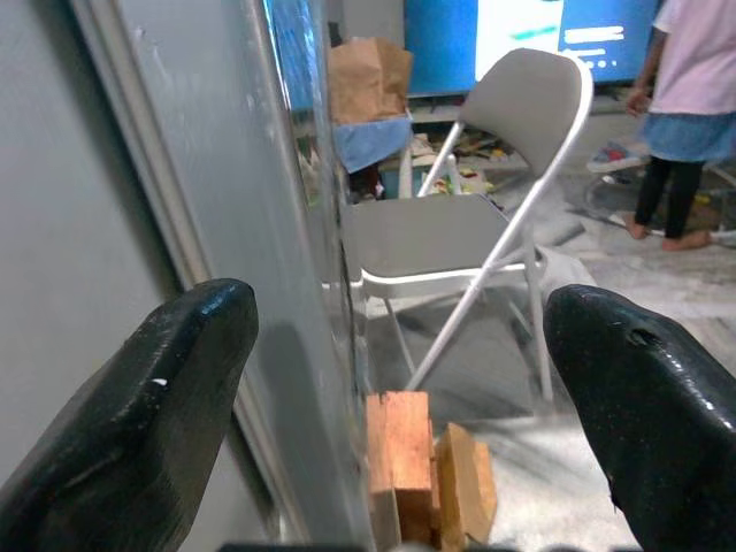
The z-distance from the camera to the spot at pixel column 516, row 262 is 89.0 cm.
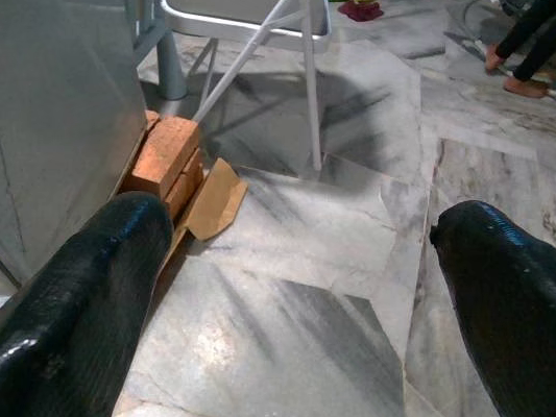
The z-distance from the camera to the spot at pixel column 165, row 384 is 81.0 cm.
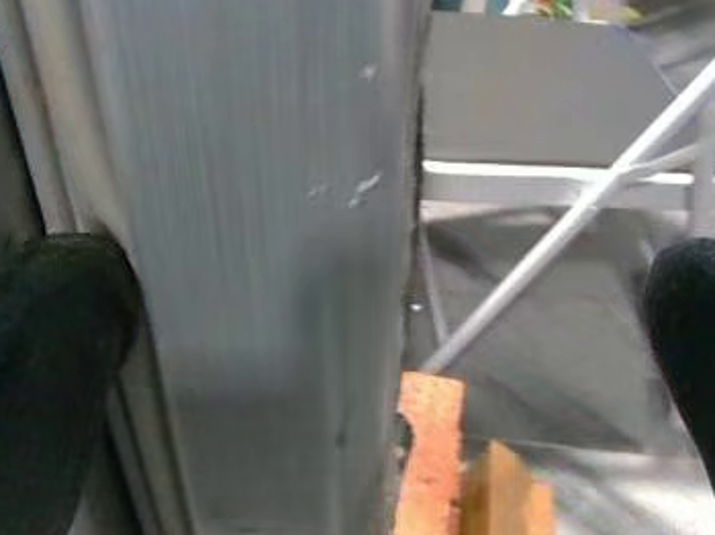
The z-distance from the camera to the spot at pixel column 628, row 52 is 96.6 cm.
